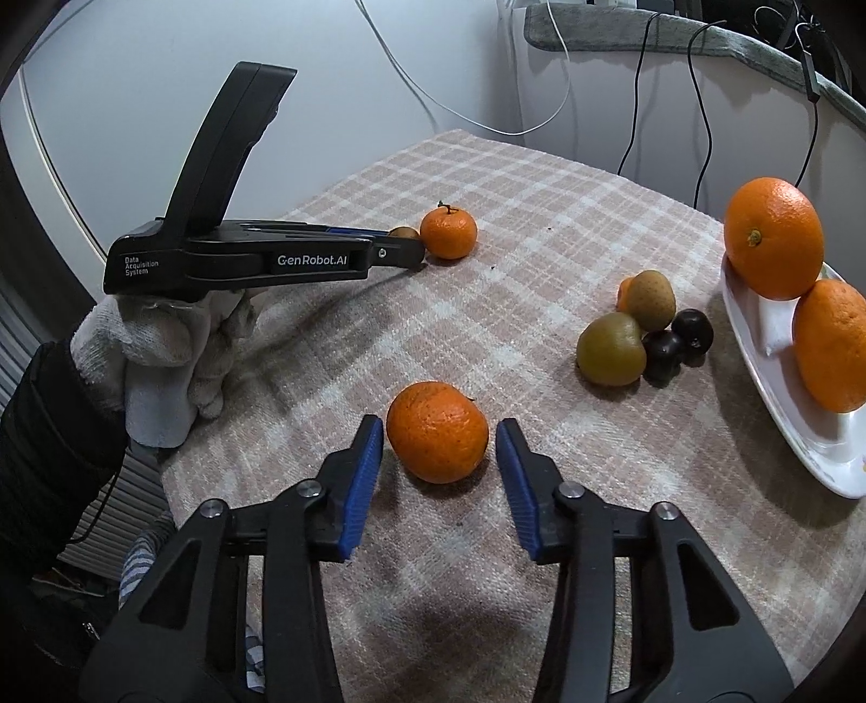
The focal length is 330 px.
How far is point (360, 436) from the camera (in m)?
0.104
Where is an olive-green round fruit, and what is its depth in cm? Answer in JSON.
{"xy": [611, 357], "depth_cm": 12.5}
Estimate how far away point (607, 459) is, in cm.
11.9
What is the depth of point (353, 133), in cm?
33.7
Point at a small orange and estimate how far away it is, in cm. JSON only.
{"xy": [437, 430], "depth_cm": 10.7}
